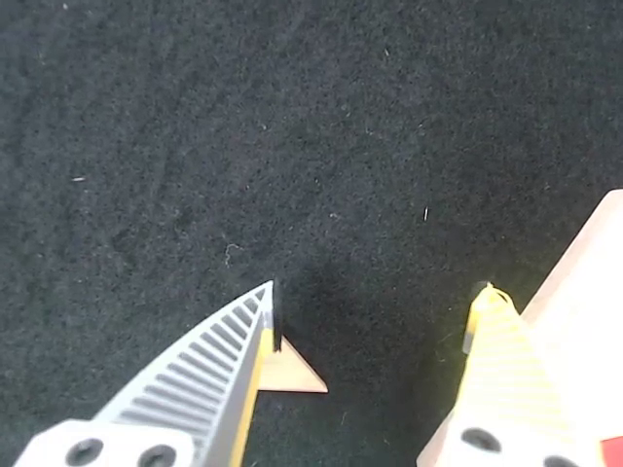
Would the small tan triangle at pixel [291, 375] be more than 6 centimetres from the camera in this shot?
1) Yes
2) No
1) Yes
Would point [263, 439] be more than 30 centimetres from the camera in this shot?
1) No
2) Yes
1) No
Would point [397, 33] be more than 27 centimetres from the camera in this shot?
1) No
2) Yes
1) No
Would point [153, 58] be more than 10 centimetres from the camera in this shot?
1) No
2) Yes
2) Yes
